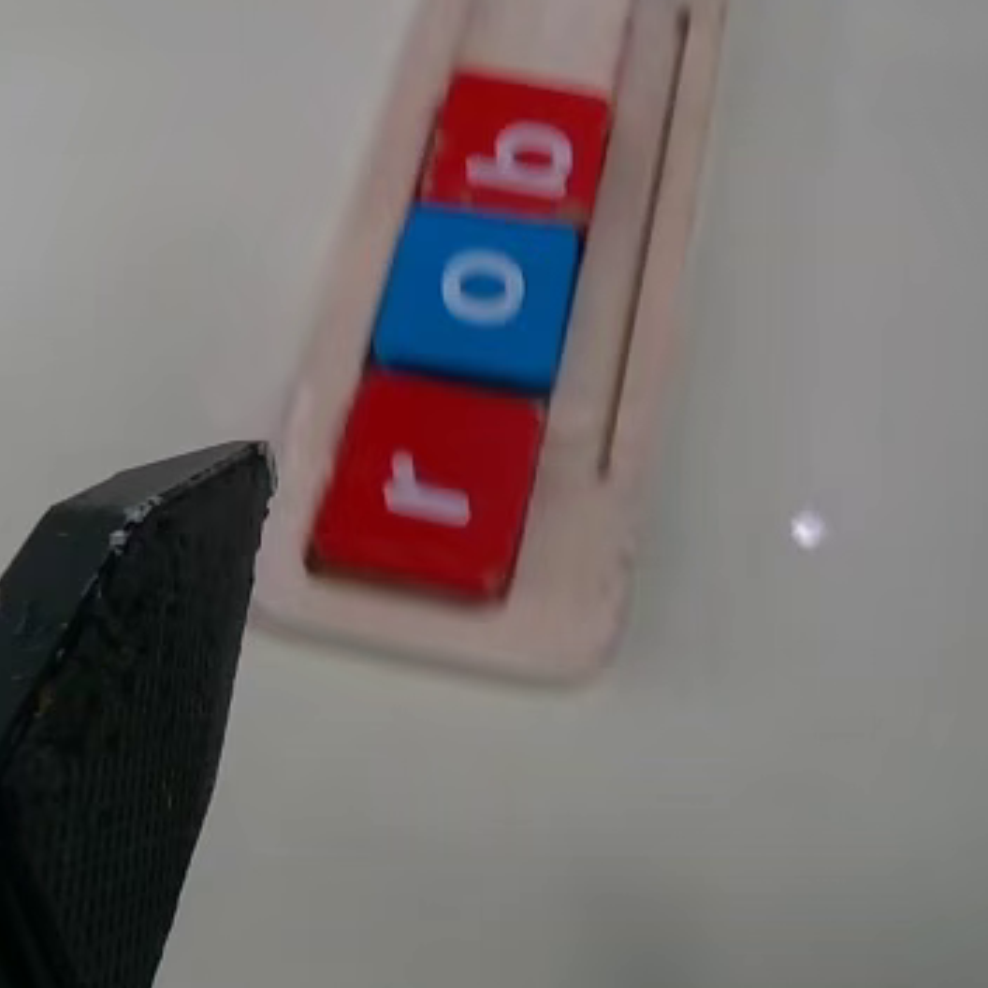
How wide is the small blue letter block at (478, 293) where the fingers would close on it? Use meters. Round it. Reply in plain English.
The small blue letter block at (478, 293) has a width of 0.03 meters.
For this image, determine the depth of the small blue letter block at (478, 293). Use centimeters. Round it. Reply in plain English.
Seen from the camera, the small blue letter block at (478, 293) lies at a depth of 19 centimeters.
